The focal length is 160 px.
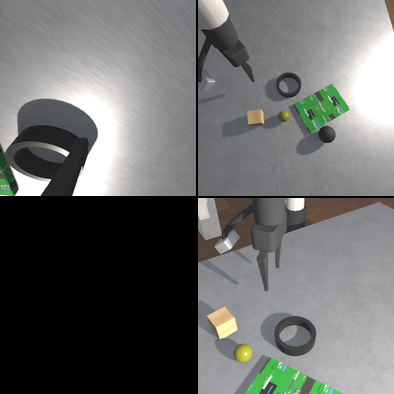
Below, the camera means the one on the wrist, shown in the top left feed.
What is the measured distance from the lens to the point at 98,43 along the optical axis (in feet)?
0.46

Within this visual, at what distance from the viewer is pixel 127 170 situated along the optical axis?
0.847ft

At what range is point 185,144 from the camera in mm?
191

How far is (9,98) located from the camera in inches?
8.23
